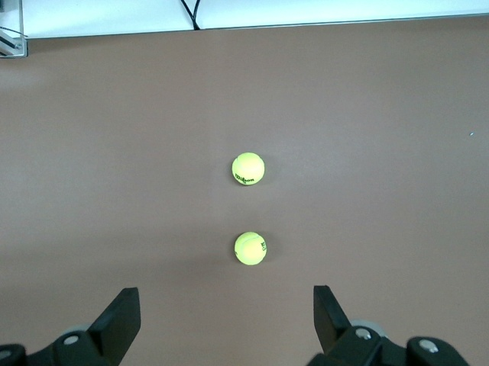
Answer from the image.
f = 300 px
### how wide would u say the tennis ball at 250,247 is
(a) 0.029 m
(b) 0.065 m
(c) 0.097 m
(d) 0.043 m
b

